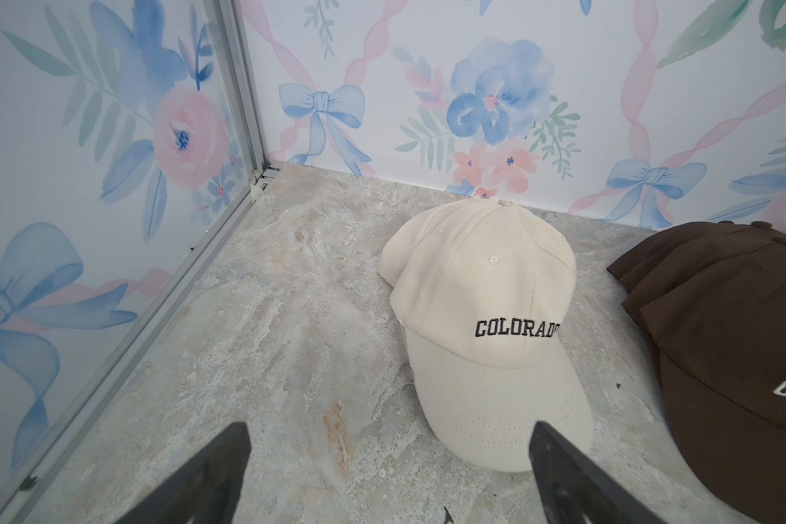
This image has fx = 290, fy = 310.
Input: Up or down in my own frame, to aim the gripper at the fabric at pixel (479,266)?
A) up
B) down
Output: B)
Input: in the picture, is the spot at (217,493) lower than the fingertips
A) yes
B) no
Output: A)
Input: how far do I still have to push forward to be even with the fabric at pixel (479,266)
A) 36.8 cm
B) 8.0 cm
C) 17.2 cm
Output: C)
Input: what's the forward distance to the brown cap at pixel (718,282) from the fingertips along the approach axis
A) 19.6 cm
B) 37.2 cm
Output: A)
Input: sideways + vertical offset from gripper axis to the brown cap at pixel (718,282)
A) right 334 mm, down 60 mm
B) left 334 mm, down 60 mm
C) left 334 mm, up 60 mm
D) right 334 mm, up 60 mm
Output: A)
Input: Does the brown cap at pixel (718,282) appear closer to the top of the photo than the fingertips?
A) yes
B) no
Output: A)
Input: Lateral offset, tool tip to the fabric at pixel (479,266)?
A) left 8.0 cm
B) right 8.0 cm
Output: B)
